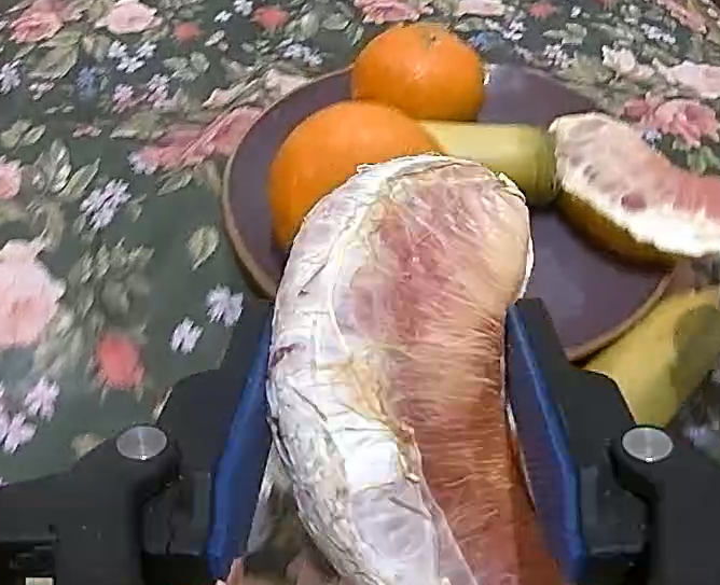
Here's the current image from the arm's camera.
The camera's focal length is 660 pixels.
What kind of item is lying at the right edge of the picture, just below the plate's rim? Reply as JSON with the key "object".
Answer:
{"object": "a yellow, banana-like fruit"}
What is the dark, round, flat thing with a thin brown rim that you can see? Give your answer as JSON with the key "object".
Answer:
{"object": "plate"}
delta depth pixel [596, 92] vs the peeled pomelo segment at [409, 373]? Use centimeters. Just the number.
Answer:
25.1
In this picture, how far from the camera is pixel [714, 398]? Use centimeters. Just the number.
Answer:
22.8
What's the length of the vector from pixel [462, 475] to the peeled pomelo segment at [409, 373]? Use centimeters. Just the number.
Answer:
1.9
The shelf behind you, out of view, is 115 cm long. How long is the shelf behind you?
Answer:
The shelf behind you is 115 cm long.
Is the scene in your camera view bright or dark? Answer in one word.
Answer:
Bright
